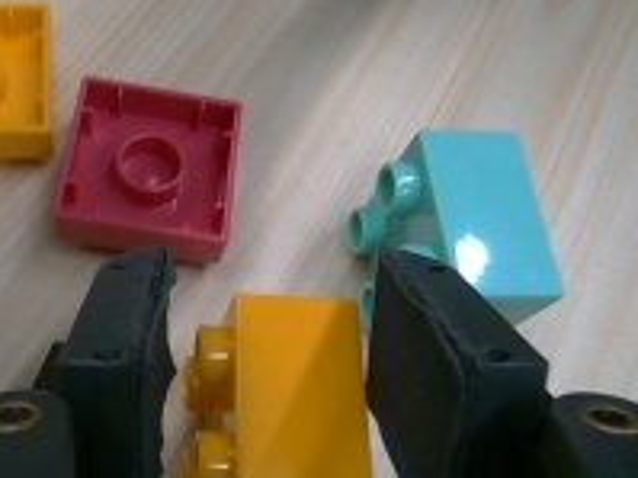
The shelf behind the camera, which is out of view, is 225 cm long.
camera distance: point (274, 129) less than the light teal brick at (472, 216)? Nope
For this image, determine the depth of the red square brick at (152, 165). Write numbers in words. One hundred thirty-four millimetres
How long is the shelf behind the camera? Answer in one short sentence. The shelf is 225 cm long.
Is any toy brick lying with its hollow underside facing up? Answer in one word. Yes
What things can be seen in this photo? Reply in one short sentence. There are two yellow-orange toy bricks, a red one, a teal one and two black gripper fingers on a wood-grain surface.
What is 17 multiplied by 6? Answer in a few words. It is 102
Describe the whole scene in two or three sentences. Several colourful plastic toy bricks lie on a pale surface with a wood-grain look. Two black gripper fingers reach in from the bottom of the view, with one of the bricks between them. The picture is slightly blurry.
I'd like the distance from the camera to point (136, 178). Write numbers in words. One hundred thirty-two millimetres
